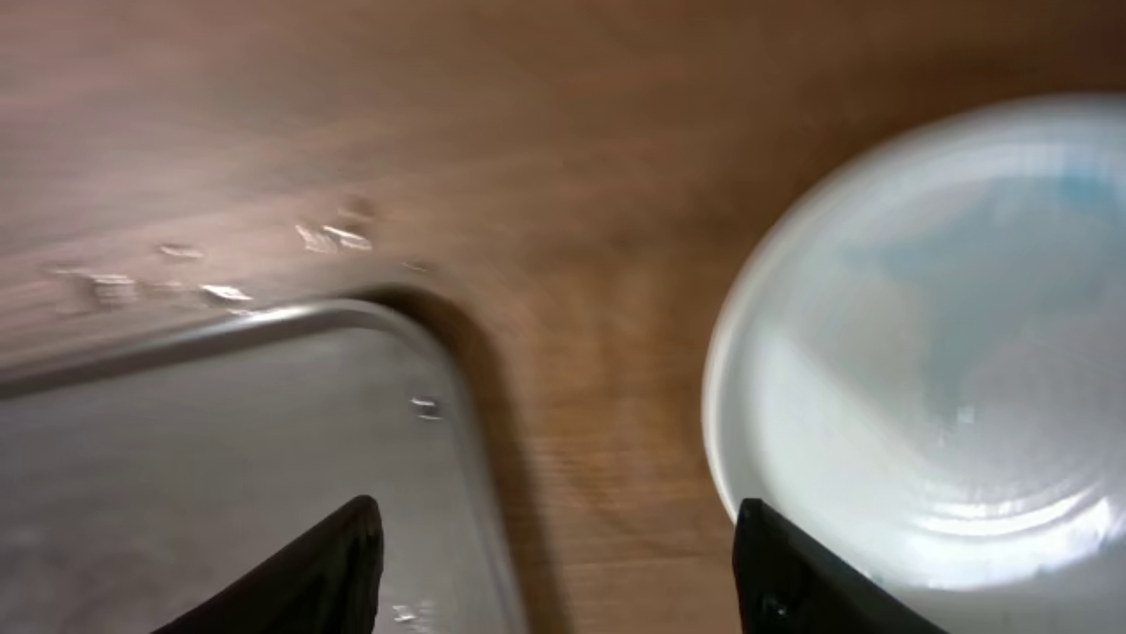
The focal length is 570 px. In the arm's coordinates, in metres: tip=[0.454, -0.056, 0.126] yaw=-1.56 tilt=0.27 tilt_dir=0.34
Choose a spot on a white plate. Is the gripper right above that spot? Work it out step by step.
White plate: pixel (917, 377)
Spot straight below the gripper: (589, 344)
Gap right in the image ≈ 0.119 m
Gap up in the image ≈ -0.007 m
Image right, in the arm's axes = (cos(yaw), sin(yaw)) = (cos(-1.56), sin(-1.56)) = (0.011, -1.000)
Image up, in the arm's axes = (-sin(yaw), cos(yaw)) = (1.000, 0.011)
Move = gap right × image right + gap up × image up = 0.119 × (0.011, -1.000) + (-0.007) × (1.000, 0.011) = (-0.006, -0.119) m
Goal = tip + move = (0.454, -0.056) + (-0.006, -0.119) = (0.448, -0.175) m
Distance to move = √((-0.006)² + (-0.119)²) = 0.119 m
Lined up (within 0.02 m)? 0.119 ≥ 0.02, so no
